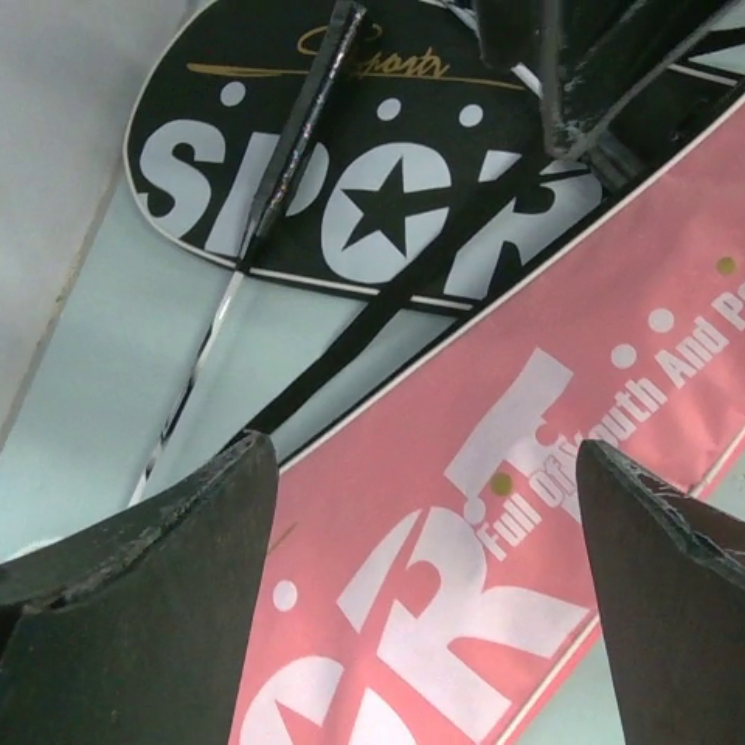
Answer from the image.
<question>If you push the strap at (497,193) sideways from its right side, as seen from the camera, does it move toward the gripper or away from the gripper? Return JSON.</question>
<answer>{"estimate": "toward the gripper"}</answer>
<question>In a per-half count of items, which half's total, right or left, does the strap at (497,193) not add to? Return JSON.</question>
<answer>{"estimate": "left"}</answer>
